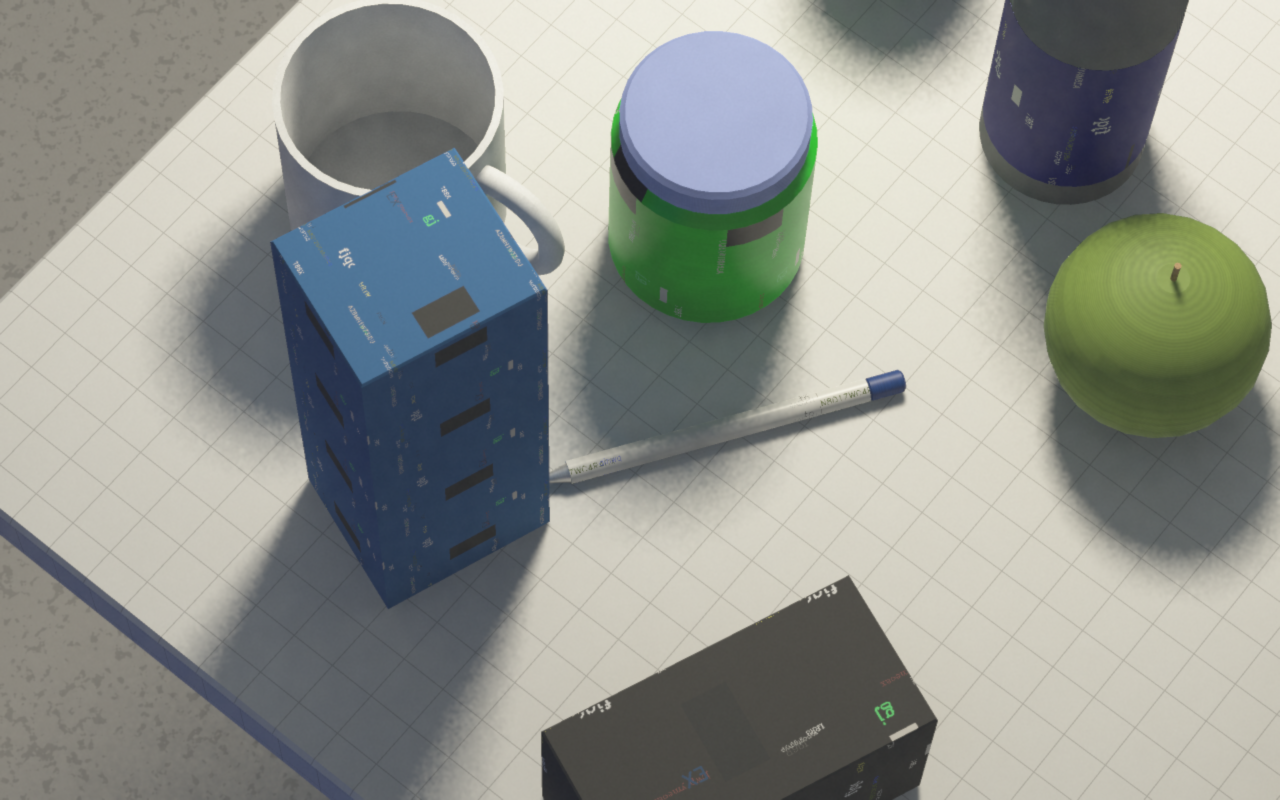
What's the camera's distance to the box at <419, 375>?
3.8 feet
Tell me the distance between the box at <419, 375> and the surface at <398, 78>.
0.8 feet
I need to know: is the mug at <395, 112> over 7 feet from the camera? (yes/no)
No
